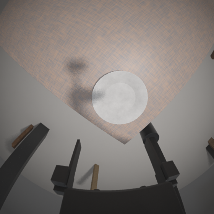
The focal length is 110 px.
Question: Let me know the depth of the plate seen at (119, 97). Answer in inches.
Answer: 16.5

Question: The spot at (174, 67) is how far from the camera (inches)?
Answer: 14.1

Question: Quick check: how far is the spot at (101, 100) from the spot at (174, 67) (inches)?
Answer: 13.5

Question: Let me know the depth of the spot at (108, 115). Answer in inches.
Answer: 17.4

